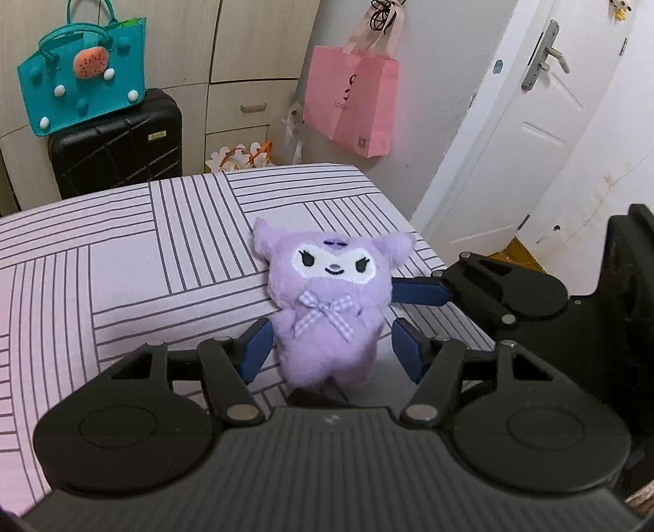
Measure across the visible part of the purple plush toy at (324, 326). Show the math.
True span ≈ 8.4 cm
Edges: (318, 385), (334, 233)
Span in pixels = √((334 - 318)² + (385 - 233)²) = 153 px
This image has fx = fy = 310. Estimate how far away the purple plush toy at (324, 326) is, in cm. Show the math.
Distance from the camera = focal length · true span / span in pixels = 310 · 8.4 / 153 = 17.0 cm
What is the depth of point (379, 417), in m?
0.055
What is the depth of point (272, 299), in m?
0.184
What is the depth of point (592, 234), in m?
1.031
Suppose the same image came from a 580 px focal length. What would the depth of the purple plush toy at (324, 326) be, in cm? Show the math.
Distance from the camera = focal length · true span / span in pixels = 580 · 8.4 / 153 = 31.8 cm
